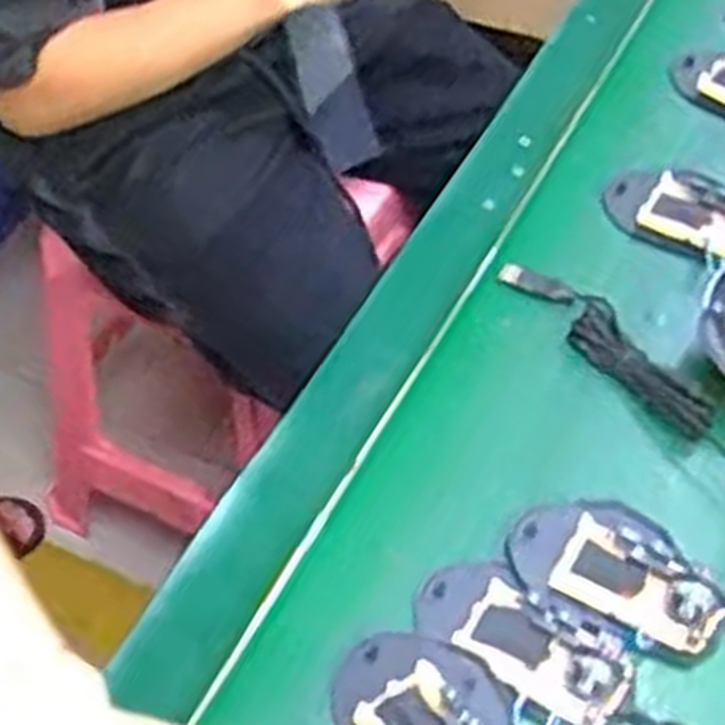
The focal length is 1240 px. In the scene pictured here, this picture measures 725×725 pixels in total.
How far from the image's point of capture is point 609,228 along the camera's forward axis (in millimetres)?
790

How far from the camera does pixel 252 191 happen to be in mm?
1034

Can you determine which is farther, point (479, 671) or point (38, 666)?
point (479, 671)

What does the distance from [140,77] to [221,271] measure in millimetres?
159

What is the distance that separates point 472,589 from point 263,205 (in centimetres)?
49.8

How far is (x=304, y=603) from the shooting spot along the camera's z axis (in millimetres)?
611

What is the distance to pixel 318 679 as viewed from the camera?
1.897ft

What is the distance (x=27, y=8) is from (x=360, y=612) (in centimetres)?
54.2

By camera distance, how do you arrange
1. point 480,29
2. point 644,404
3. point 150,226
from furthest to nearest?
1. point 480,29
2. point 150,226
3. point 644,404

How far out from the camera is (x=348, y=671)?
0.58 meters

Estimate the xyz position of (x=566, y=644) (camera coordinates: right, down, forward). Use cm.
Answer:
(9.7, 13.4, 58.6)

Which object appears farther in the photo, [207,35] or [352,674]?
[207,35]

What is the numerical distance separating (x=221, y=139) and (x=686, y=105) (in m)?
0.40

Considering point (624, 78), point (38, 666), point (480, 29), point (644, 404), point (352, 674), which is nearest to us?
point (38, 666)

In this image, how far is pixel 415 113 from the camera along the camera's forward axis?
45.46 inches

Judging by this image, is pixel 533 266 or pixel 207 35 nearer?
pixel 533 266

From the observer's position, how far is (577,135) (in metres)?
0.85

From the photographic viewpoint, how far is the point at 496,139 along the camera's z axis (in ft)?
2.74

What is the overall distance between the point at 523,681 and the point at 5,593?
10.36 inches

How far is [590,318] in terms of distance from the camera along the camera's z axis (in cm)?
72.6

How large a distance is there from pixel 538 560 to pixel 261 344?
418mm

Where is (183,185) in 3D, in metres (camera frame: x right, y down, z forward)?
(-0.142, -0.140, 0.988)

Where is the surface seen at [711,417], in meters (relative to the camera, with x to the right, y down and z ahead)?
(0.189, 0.030, 0.678)
